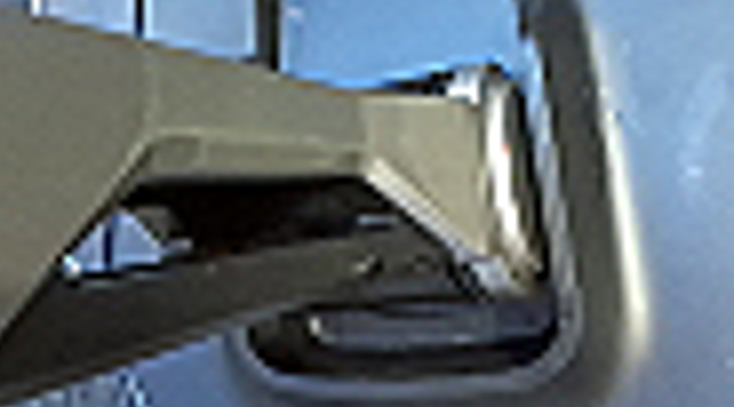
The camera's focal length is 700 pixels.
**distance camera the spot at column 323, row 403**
approximately 44.3 cm

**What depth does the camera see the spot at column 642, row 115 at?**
approximately 38.0 cm

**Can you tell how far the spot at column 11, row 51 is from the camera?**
approximately 13.1 cm

